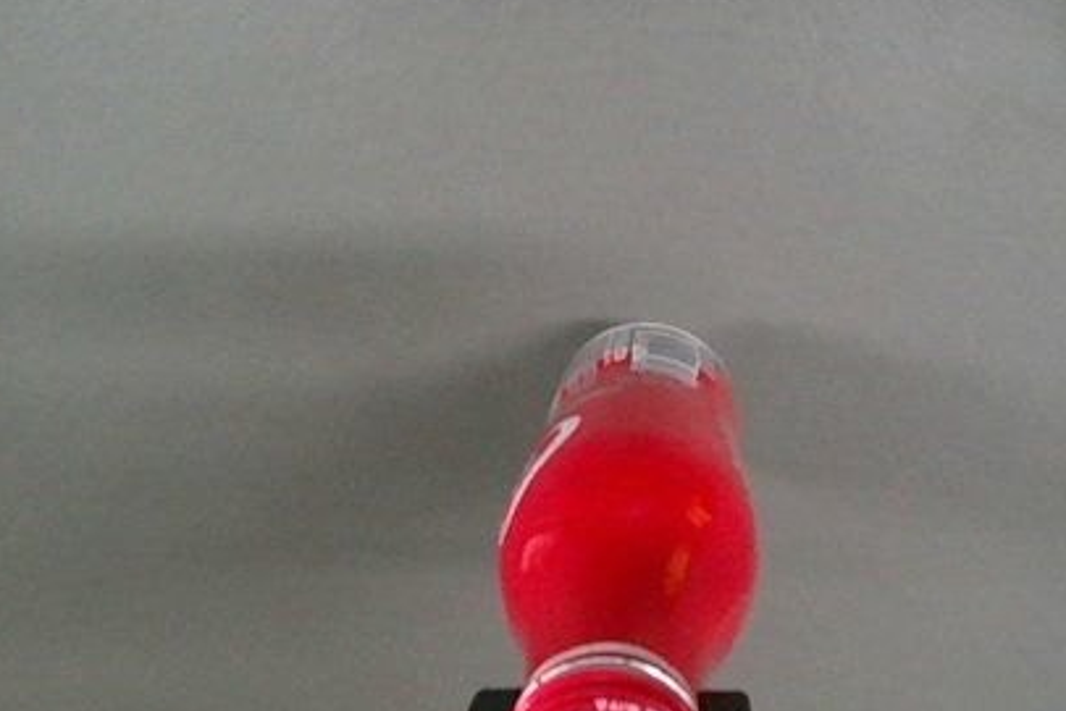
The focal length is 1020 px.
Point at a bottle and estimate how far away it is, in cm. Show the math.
Pixel: (628, 552)
Opposite edges: (508, 612), (746, 612)
Span in pixels = 746 - 508 = 238 px
True span ~ 4.2 cm
Depth = focal length * true span / span in pixels = 1020 * 4.2 / 238 = 18.0 cm
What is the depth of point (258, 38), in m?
0.317
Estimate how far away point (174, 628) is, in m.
0.383
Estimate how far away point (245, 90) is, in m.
0.322
